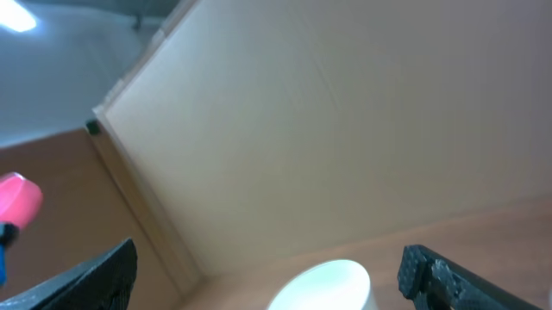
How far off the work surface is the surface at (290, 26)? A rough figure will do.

roughly 53 cm

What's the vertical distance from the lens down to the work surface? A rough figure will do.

roughly 33 cm

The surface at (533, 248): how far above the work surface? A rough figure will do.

roughly 0 cm

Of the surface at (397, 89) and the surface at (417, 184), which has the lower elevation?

the surface at (417, 184)

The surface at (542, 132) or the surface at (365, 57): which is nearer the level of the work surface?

the surface at (542, 132)

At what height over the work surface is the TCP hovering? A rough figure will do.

roughly 30 cm

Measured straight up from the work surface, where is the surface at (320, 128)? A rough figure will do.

roughly 30 cm

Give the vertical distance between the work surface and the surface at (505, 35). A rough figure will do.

roughly 28 cm

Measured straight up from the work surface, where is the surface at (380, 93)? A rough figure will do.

roughly 30 cm

